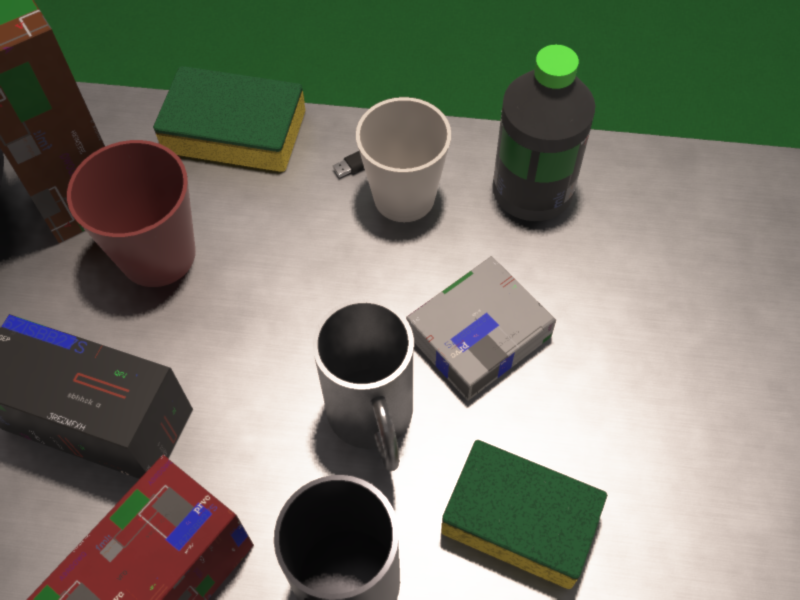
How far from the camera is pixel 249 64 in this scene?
6.852ft

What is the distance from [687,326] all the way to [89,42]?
5.909ft

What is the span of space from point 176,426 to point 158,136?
0.267 metres

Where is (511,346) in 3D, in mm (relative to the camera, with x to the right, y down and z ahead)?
(83, 35, 684)

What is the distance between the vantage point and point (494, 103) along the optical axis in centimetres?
202.3

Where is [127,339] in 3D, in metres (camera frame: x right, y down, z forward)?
(-0.214, 0.031, 0.724)

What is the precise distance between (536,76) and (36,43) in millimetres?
344

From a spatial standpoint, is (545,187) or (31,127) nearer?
(31,127)

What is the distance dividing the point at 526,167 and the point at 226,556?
1.187 feet

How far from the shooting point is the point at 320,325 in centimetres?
60.5

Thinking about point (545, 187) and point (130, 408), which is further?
point (545, 187)

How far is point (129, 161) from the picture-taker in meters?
0.714

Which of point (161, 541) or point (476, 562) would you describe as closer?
point (161, 541)

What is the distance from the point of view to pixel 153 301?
0.740 metres

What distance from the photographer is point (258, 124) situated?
2.575 feet

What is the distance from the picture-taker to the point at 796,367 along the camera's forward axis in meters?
0.704

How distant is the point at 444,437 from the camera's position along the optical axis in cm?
68.0
